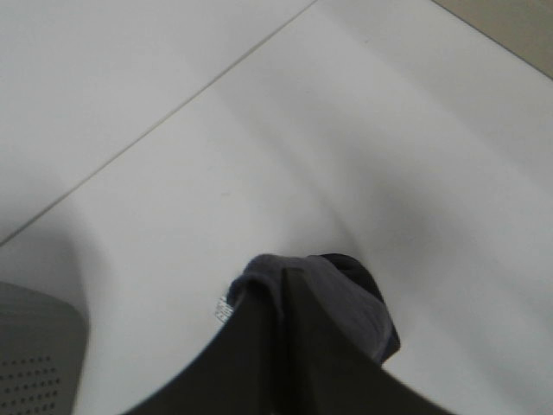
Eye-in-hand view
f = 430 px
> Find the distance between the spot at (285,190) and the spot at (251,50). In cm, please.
18.3 centimeters
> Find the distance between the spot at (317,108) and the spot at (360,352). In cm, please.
40.7 centimeters
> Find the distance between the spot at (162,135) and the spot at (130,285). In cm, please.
17.2 centimeters
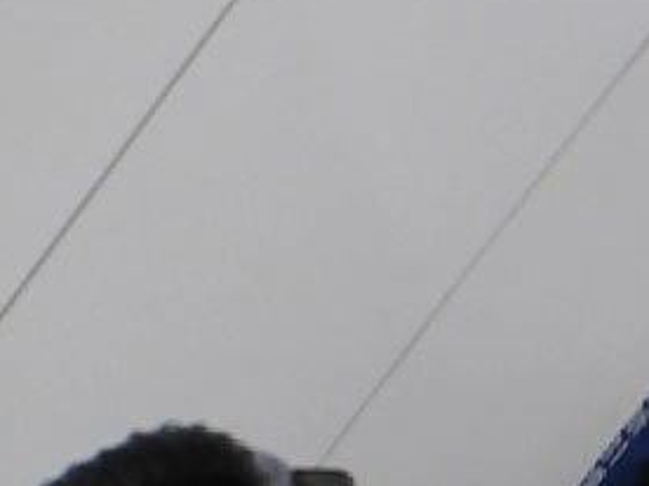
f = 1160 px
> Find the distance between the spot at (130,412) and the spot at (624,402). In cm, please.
61.4 centimeters
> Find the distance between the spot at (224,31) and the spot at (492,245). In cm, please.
38.6 centimeters
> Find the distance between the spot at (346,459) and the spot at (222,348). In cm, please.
21.6 centimeters
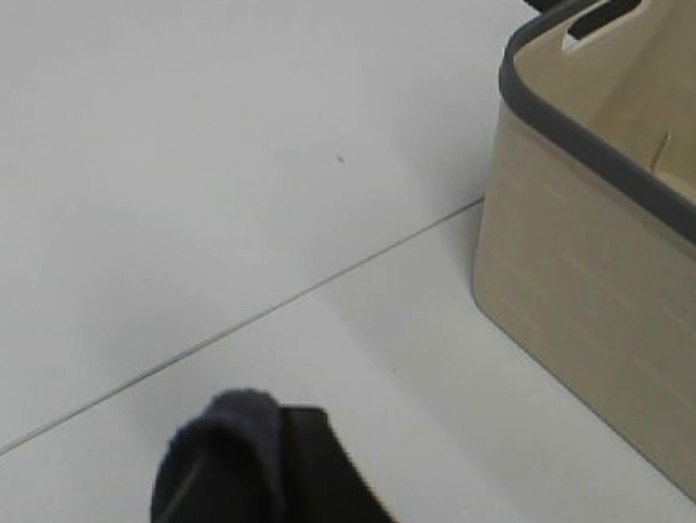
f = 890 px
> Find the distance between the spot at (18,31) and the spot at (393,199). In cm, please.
40.1 centimeters
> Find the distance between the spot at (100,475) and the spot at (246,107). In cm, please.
35.3 centimeters
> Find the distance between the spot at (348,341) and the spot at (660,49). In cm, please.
29.8 centimeters
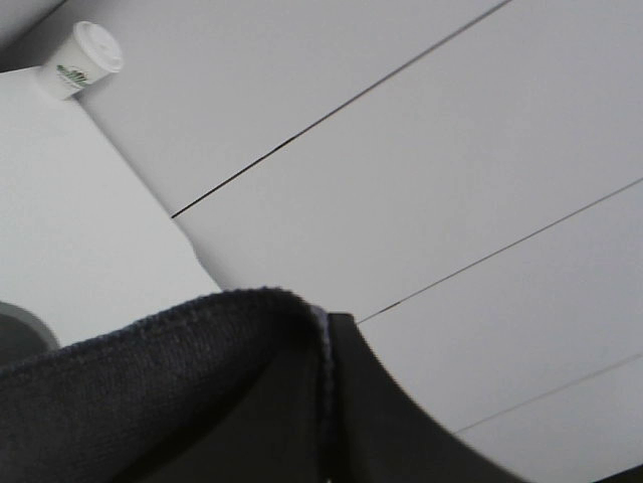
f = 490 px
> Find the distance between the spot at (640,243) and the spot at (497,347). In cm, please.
34.4 centimeters
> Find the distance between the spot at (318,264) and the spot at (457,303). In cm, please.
29.7 centimeters
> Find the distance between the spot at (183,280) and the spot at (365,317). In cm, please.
38.7 centimeters
